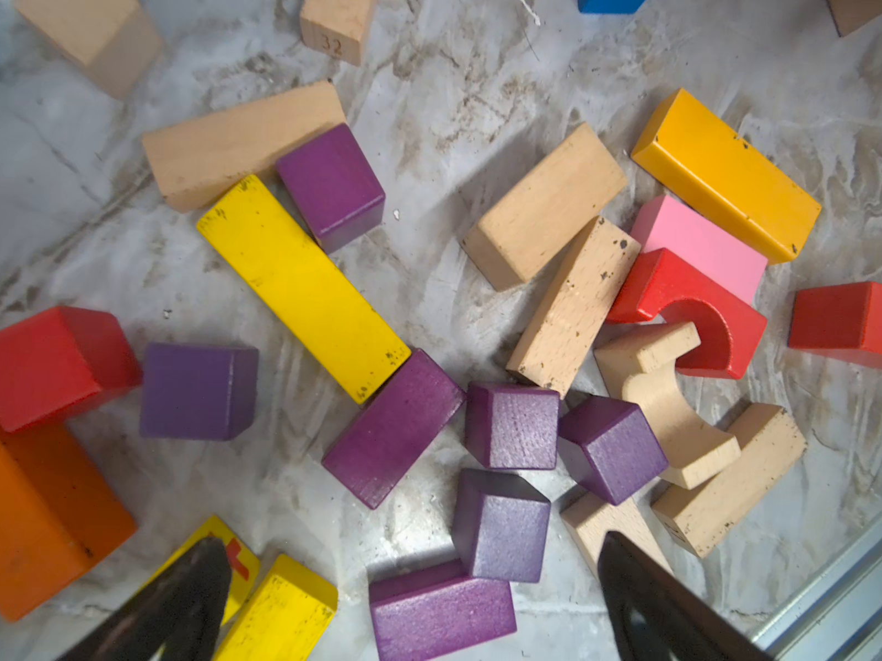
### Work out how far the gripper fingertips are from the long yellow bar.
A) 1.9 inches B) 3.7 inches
B)

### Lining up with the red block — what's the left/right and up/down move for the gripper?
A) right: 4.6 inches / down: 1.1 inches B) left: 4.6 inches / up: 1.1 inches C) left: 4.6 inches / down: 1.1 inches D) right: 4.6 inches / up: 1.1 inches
B)

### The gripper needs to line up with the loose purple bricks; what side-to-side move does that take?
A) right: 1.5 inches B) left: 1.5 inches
A)

